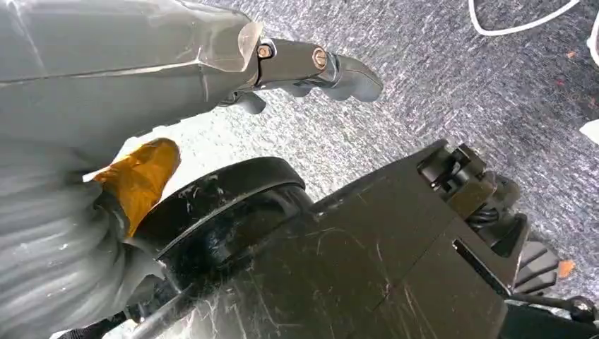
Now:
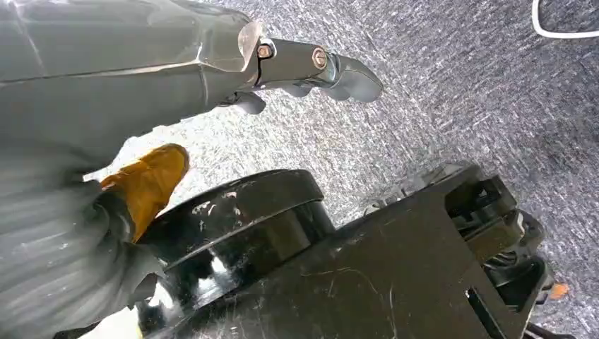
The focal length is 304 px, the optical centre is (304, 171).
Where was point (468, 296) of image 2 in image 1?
[456, 247]
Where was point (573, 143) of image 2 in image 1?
[538, 123]
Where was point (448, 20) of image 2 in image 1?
[400, 36]
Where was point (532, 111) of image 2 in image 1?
[495, 101]
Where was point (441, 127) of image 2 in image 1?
[416, 132]
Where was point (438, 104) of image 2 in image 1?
[408, 111]
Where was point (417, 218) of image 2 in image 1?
[393, 183]
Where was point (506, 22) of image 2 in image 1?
[451, 29]
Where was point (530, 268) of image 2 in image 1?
[515, 225]
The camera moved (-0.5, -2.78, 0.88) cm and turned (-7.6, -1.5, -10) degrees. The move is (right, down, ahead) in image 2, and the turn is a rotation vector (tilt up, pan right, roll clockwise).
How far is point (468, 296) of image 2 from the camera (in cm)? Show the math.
Match in image 1: (456, 247)
Lens distortion: small
Without the rotation = (456, 247) rotated by (7.6, 1.5, 10) degrees = (450, 231)
Shift in y = 231 - 296 = -65 px
Pixels from centre = 231 - 171 = 60 px
Depth = (focal length × move down - pixels from centre × move ahead) / shift = (304 × (-2.78) - 60 × 0.88) / (-65) = (-845.12 - 52.8) / (-65) = -897.92 / (-65) = 13.8 cm
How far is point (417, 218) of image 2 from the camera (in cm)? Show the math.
Match in image 1: (393, 183)
Lens distortion: small
Without the rotation = (393, 183) rotated by (7.6, 1.5, 10) degrees = (402, 159)
Shift in y = 159 - 218 = -59 px
Pixels from centre = 159 - 171 = -12 px
Depth = (focal length × move down - pixels from centre × move ahead) / shift = (304 × (-2.78) - (-12) × 0.88) / (-59) = (-845.12 - (-10.56)) / (-59) = -834.56 / (-59) = 14.1 cm
